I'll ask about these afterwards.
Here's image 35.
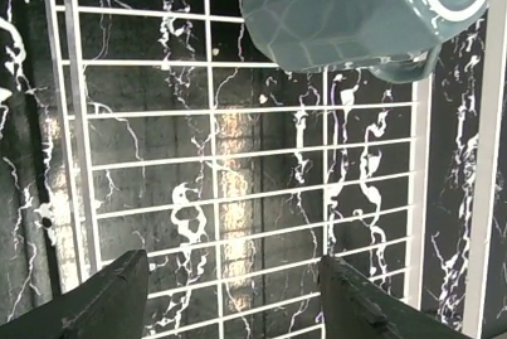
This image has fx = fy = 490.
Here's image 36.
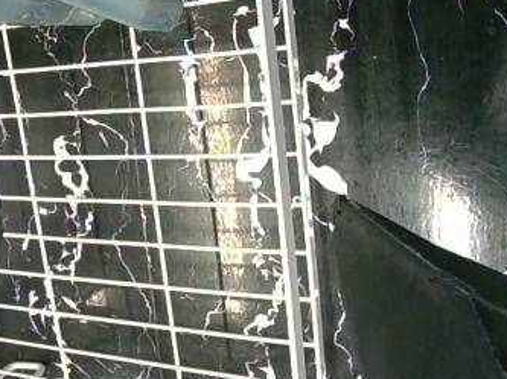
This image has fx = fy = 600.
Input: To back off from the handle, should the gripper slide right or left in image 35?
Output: left
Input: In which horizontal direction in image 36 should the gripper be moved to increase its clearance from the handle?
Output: right
